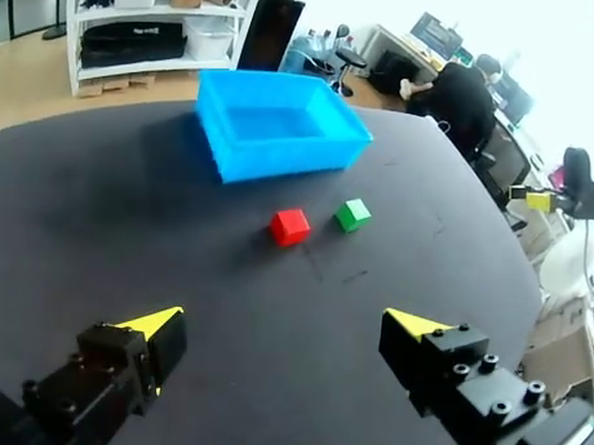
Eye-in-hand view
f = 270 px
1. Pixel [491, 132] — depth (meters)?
1.43 m.
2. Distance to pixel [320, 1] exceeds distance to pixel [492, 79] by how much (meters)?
0.33 m.
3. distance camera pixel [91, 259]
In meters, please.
0.21 m.
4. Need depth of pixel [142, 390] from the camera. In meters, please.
0.06 m.
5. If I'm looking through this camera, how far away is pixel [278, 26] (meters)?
1.59 m.
